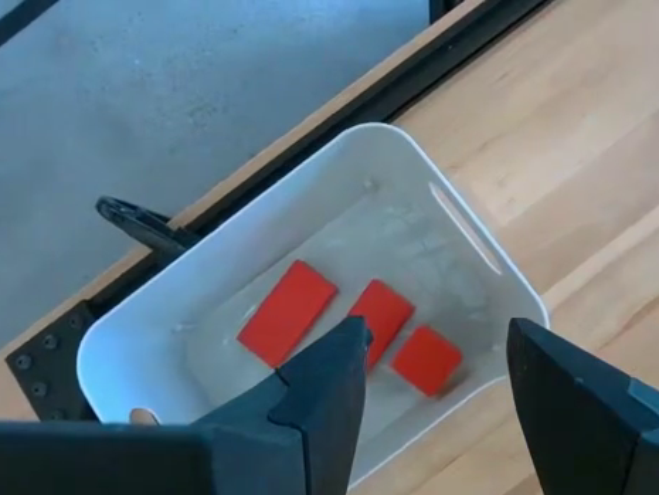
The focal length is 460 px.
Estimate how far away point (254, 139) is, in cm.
112.6
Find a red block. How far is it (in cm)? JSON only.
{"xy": [277, 326], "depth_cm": 27.1}
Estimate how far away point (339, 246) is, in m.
0.288
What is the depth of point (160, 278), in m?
0.217
